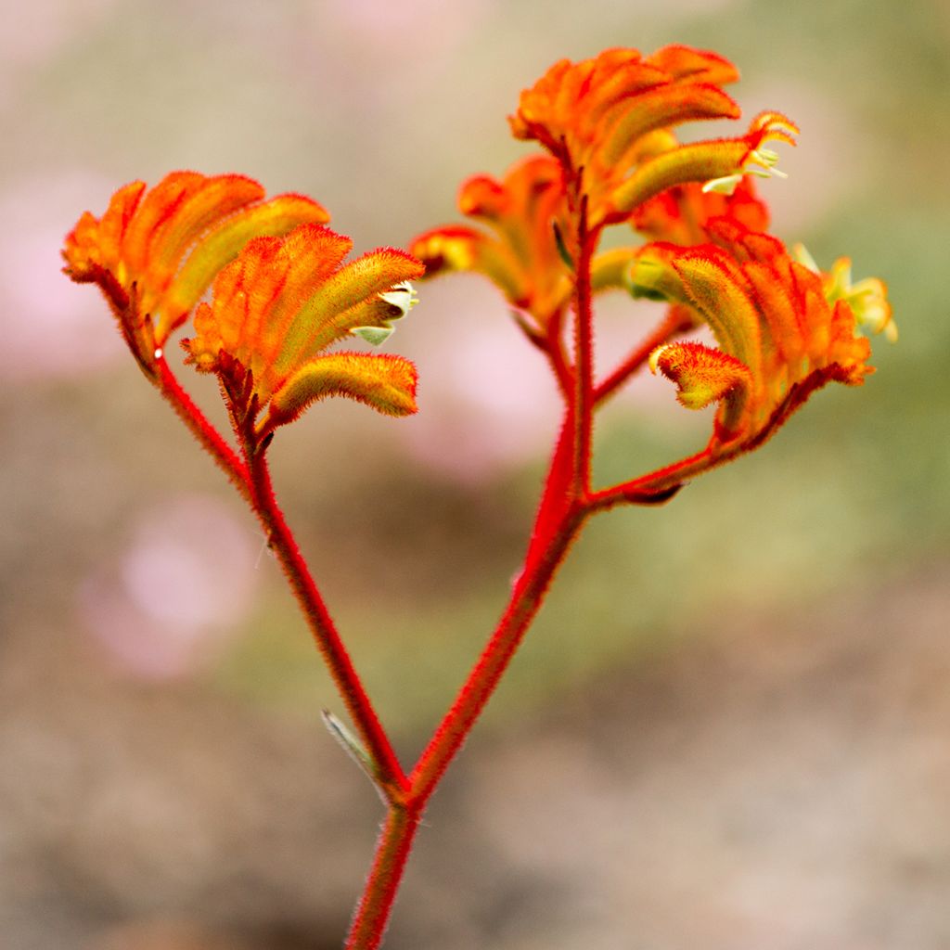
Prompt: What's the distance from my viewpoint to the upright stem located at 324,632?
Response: 9.9 inches

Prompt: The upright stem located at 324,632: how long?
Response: 1.9 inches

